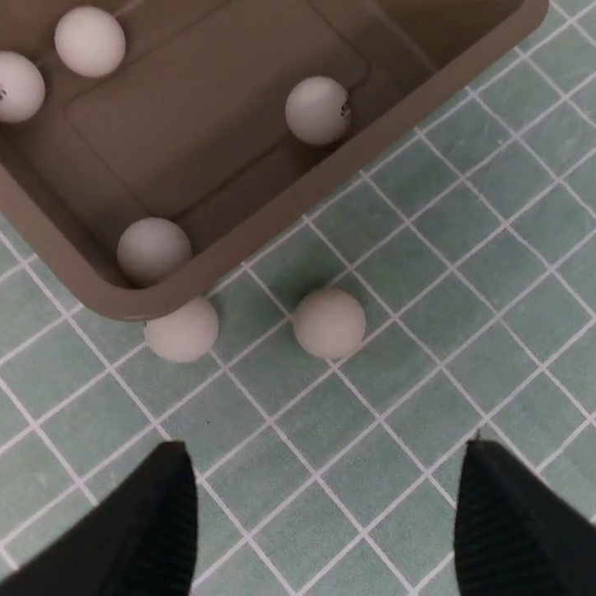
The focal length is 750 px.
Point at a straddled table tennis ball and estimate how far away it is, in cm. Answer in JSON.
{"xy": [179, 334], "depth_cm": 38.4}
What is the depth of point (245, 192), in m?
0.45
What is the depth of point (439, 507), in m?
0.41
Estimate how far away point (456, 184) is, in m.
0.47
